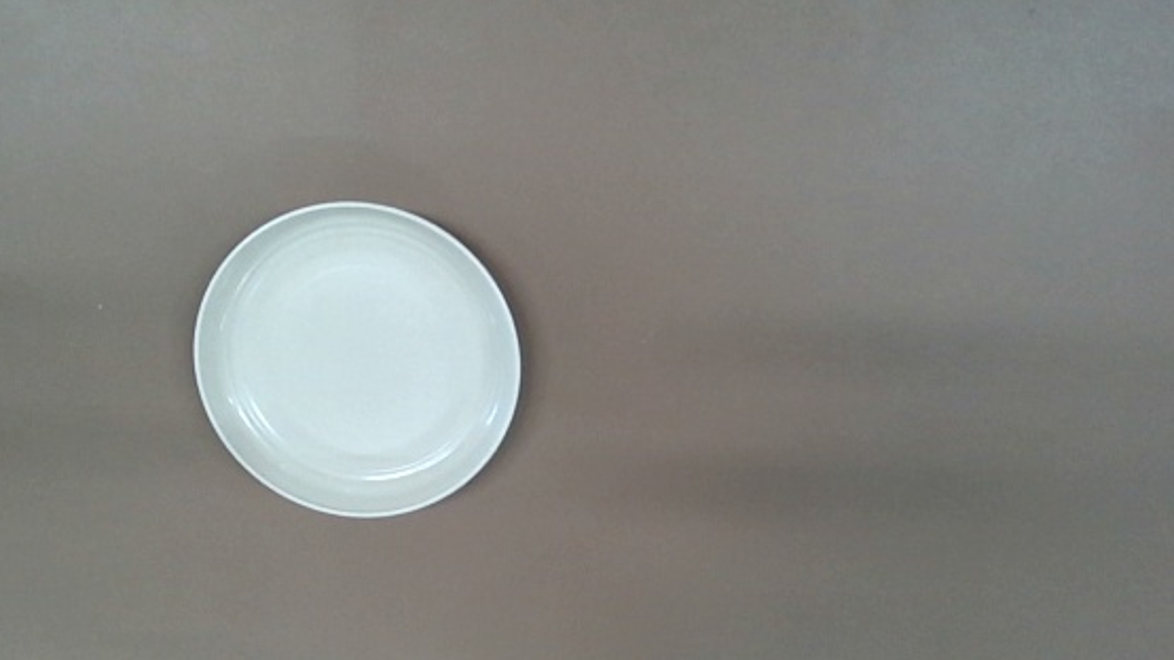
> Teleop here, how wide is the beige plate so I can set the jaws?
I'd put it at 20.2 centimetres.
